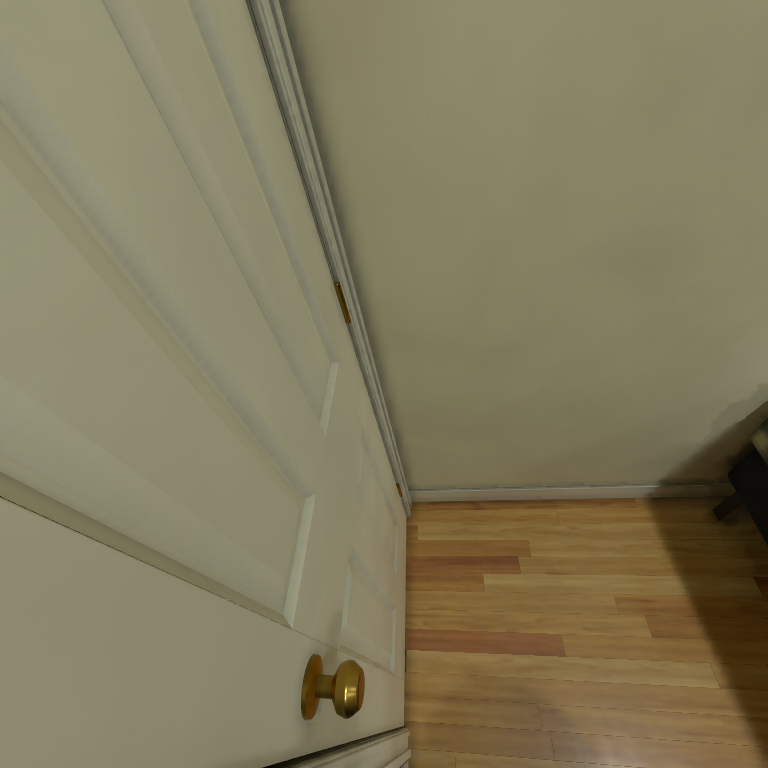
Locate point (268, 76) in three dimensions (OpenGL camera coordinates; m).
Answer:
(-0.136, 0.362, -0.445)

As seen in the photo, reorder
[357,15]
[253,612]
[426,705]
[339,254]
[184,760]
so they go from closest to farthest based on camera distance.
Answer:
[184,760] → [253,612] → [357,15] → [339,254] → [426,705]

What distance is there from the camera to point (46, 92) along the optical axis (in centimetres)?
18.2

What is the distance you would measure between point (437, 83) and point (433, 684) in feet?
4.807

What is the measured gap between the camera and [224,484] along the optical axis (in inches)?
12.11

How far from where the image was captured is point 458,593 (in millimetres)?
1294

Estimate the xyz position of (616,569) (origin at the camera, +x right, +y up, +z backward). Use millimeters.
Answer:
(777, -620, -1265)

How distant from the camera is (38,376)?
0.564 feet

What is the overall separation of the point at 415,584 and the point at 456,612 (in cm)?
15.9

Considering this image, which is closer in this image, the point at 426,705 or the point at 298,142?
the point at 298,142

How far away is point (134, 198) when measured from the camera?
232 mm

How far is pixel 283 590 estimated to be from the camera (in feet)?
1.331

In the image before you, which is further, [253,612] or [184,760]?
[253,612]

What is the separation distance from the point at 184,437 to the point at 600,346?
86.6cm

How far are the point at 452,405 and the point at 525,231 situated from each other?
50.9cm

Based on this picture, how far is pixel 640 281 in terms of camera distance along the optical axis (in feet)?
2.360

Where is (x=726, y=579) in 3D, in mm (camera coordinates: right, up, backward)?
(1084, -619, -1199)

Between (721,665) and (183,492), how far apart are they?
1.544m

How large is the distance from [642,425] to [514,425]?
0.353 metres

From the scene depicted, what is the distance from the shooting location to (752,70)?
48.0 cm

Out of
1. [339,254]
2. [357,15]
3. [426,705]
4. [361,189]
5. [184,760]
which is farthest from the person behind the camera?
[426,705]

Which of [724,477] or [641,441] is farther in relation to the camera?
[724,477]

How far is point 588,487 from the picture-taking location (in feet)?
4.460
